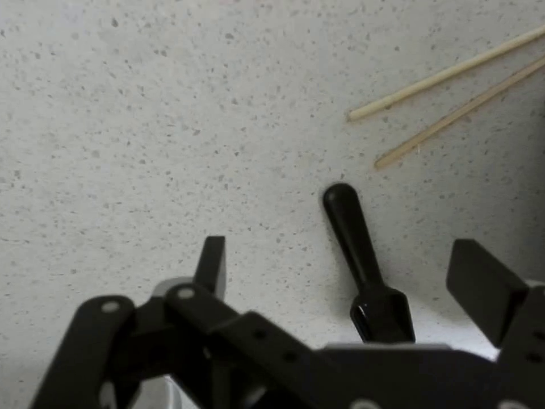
Please tell me the depth of pixel 82,124 as seen from the camera. In centimetres, please.
26.1
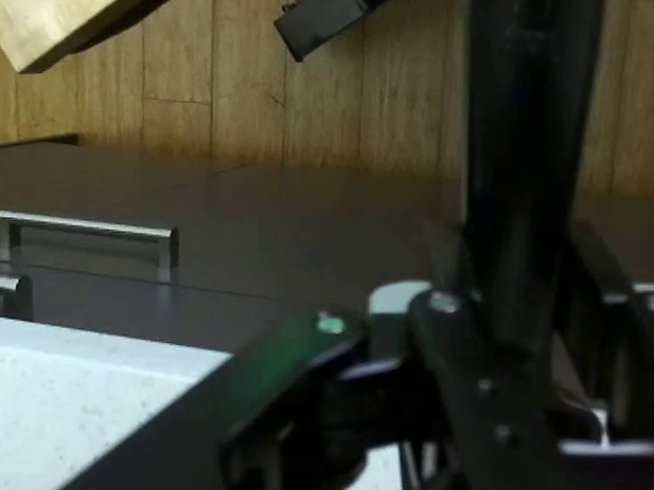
Please tell me the depth of pixel 217,310 as seen from the camera. In centimetres, please.
56.5
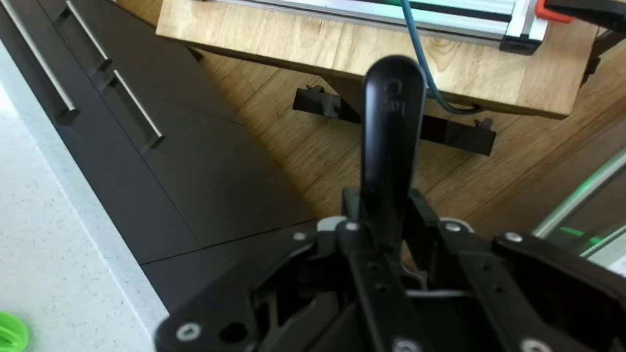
Please tell me the depth of pixel 247,297 as seen from the camera. In centimetres, please.
9.3
